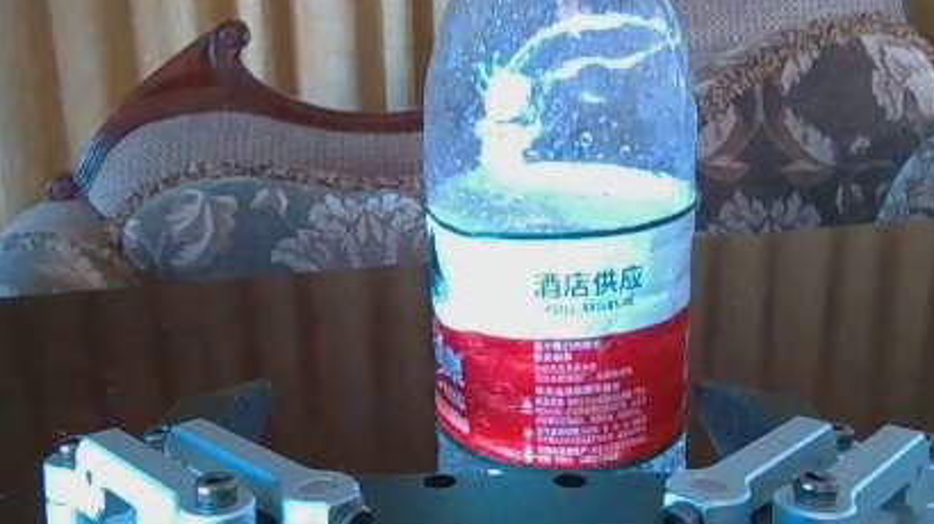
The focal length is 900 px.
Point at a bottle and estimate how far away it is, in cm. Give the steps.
Pixel: (559, 92)
Endpoints: (424, 128), (695, 128)
Apparent size = 695 - 424 = 271 px
Physical size ≈ 6.3 cm
Distance from the camera = focal length × physical size / apparent size = 900 × 6.3 / 271 = 20.9 cm
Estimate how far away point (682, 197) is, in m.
0.205
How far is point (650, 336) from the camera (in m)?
0.204
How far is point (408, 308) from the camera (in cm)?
46.6
